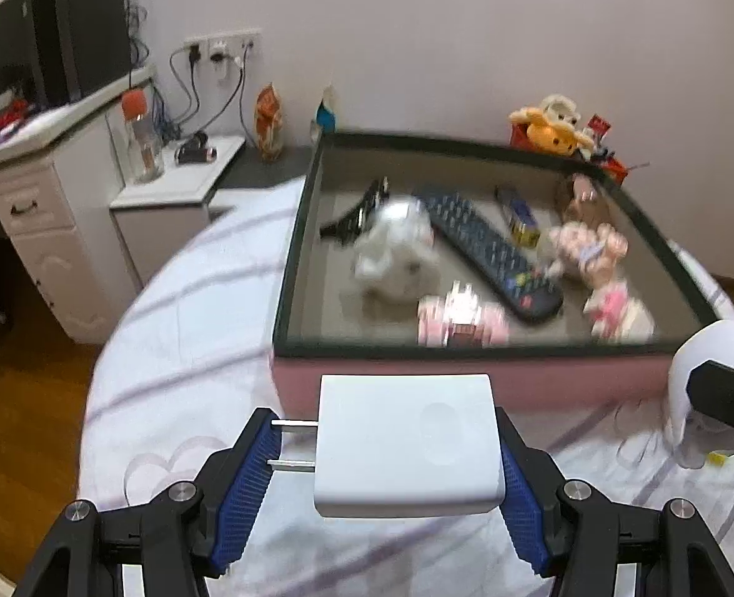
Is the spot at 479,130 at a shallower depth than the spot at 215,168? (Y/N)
N

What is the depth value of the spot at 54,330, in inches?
42.3 inches

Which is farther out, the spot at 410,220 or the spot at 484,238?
The spot at 484,238

